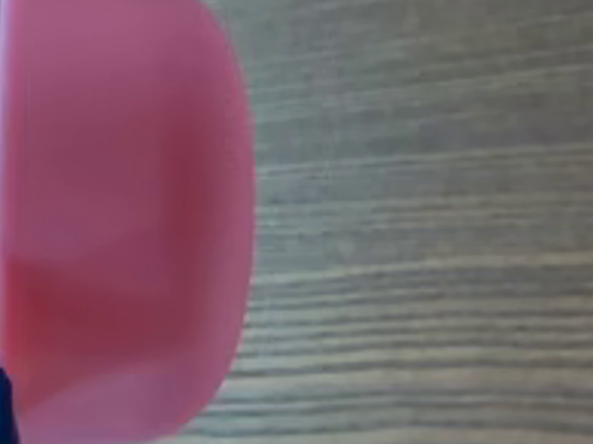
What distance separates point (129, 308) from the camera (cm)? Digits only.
11.5
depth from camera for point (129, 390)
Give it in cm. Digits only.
11.6
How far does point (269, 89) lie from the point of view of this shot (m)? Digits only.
0.316
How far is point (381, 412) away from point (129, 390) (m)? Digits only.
0.202
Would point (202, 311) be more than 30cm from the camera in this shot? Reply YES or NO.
NO
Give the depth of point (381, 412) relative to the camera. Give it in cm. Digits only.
31.0
